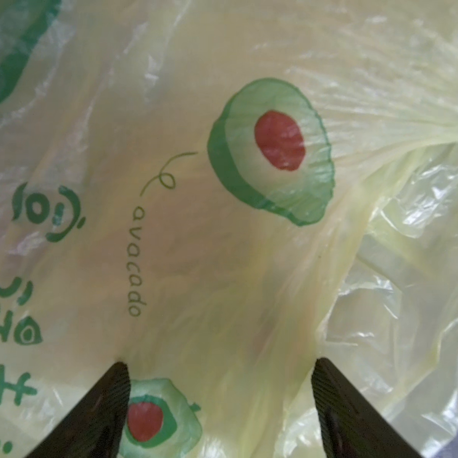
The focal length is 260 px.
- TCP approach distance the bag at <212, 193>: 1.1 cm
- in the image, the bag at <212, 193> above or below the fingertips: above
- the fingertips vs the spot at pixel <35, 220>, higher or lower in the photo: lower
